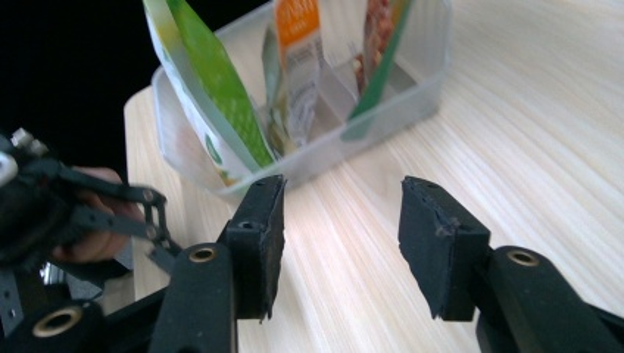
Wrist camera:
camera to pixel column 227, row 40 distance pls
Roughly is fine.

roughly 0.30 m

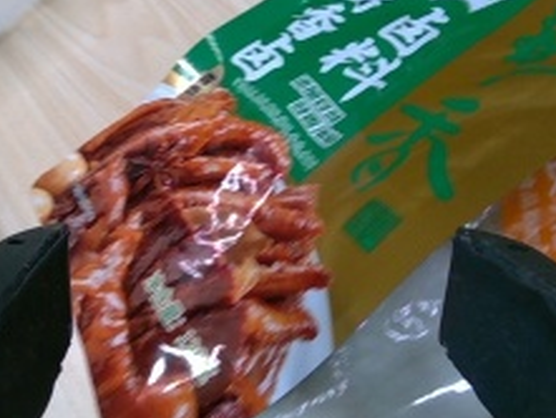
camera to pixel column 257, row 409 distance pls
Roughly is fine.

roughly 0.15 m

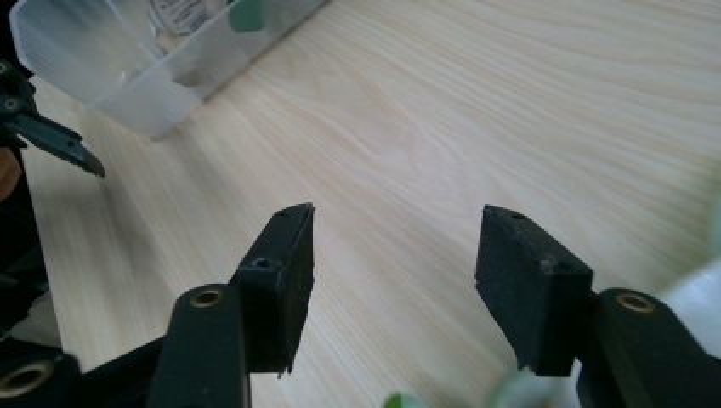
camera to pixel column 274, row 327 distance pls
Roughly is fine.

roughly 0.07 m

